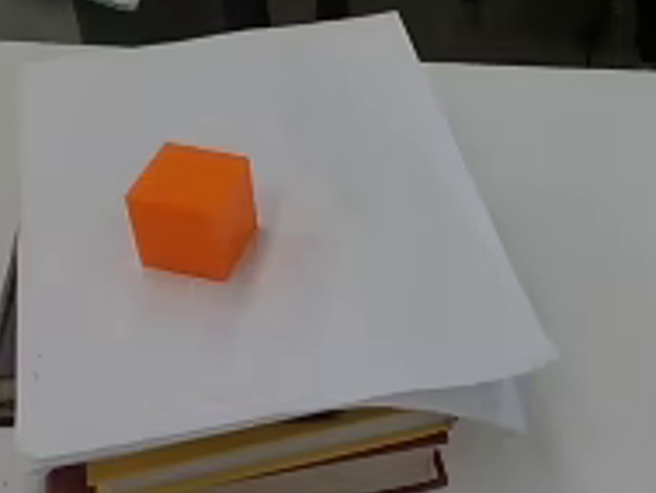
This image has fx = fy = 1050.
For this image, determine the depth of the orange cube at (192,210). Answer: 44 centimetres
For this image, determine the depth of the surface at (623,95). Answer: 76 centimetres
For this image, determine the depth of the surface at (8,421). Answer: 45 centimetres
For this image, determine the depth of the surface at (53,36). Answer: 164 centimetres
For this image, determine the depth of the surface at (74,341). Answer: 44 centimetres
For this image, determine the depth of the surface at (609,133). Answer: 73 centimetres
Along the viewing direction, how far away is the surface at (258,216)? Answer: 49 centimetres
How far does the camera sit from the surface at (102,140)? Answer: 54 centimetres
